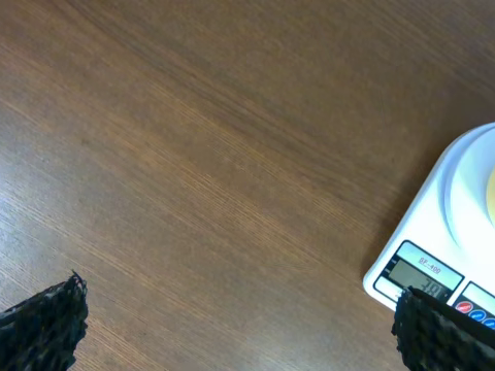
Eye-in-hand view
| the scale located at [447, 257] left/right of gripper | right |
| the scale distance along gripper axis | 17.7cm |
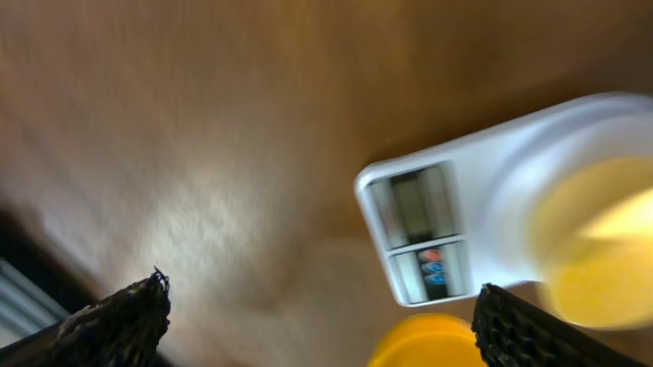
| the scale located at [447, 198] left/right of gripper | right |
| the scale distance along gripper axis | 13.7cm |
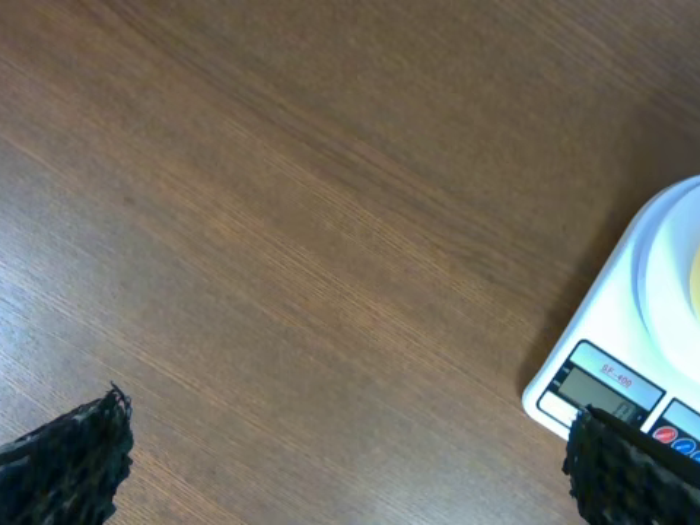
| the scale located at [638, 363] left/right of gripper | right |
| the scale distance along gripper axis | 17.7cm |
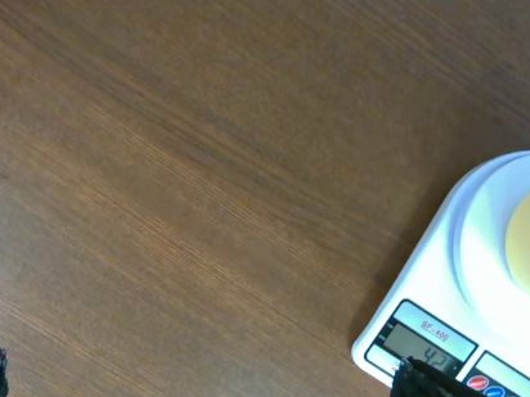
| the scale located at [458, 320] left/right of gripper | right |
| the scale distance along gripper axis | 17.7cm |
